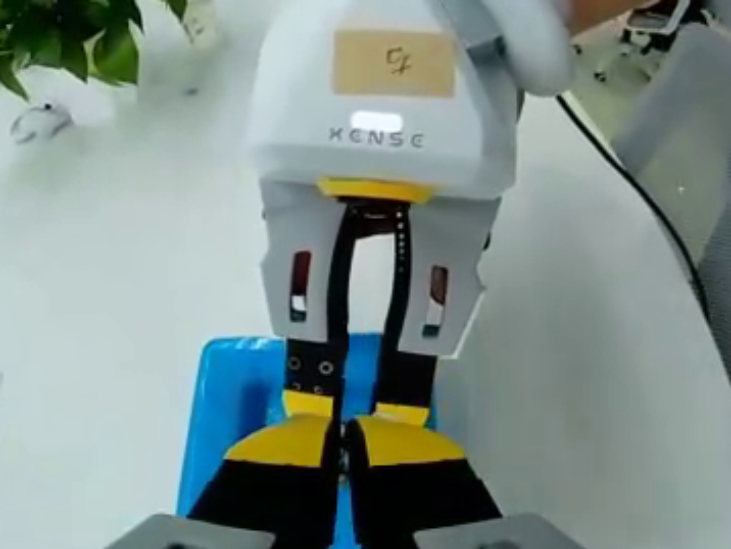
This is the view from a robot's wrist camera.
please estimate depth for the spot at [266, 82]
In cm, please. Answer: 8.8 cm
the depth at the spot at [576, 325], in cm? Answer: 26.9 cm
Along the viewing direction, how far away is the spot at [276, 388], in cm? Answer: 25.8 cm
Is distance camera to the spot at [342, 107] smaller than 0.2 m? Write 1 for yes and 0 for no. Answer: 1
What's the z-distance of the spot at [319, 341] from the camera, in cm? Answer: 16.3 cm
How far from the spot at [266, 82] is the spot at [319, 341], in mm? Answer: 101 mm
